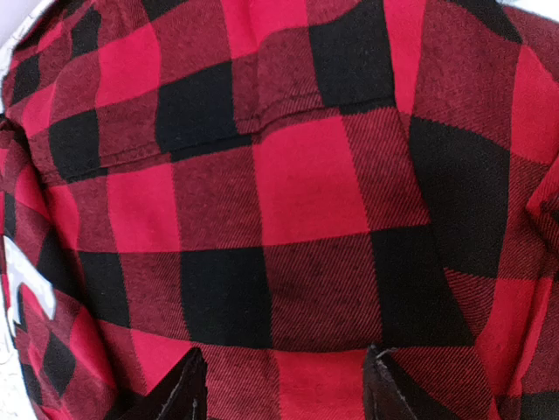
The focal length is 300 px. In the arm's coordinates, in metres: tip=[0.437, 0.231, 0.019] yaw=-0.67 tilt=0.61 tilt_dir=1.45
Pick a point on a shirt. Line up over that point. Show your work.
Shirt: at (282, 187)
Where the gripper would land: (288, 357)
Offset right in the picture ≈ 0.001 m
Offset up in the picture ≈ 0.060 m
Picture right, in the arm's axes = (cos(yaw), sin(yaw)) = (cos(-0.67), sin(-0.67)) = (0.784, -0.621)
Picture up, in the arm's axes = (-sin(yaw), cos(yaw)) = (0.621, 0.784)
Move = offset right × picture right + offset up × picture up = 0.001 × (0.784, -0.621) + 0.060 × (0.621, 0.784) = (0.038, 0.046) m
New position = tip + move = (0.437, 0.231) + (0.038, 0.046) = (0.475, 0.277) m
Length of the move = √(0.038² + 0.046²) = 0.060 m
Lined up before the move (within 0.02 m)? 0.060 ≥ 0.02, so no
